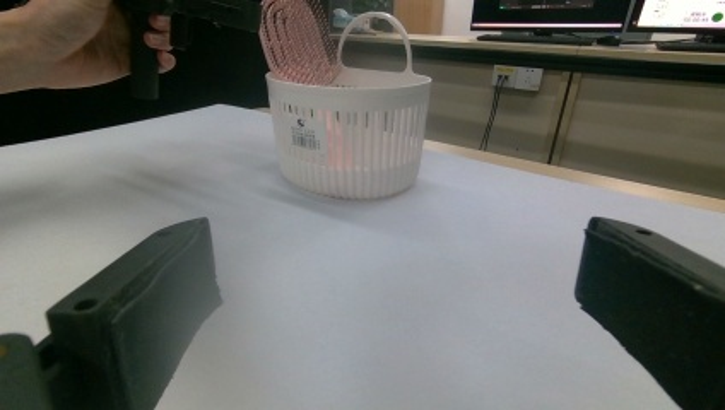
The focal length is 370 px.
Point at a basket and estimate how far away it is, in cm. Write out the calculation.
Location: (347, 139)
Opposite edges: (272, 118), (428, 98)
Span in the image = √((428 − 272)² + (118 − 98)²) = 157 px
Physical span ≈ 14.3 cm
Depth = focal length × physical span ÷ span in the image = 370 × 14.3 ÷ 157 = 33.7 cm
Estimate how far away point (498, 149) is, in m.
1.50
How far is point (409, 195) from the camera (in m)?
0.35
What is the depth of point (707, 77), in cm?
108.6
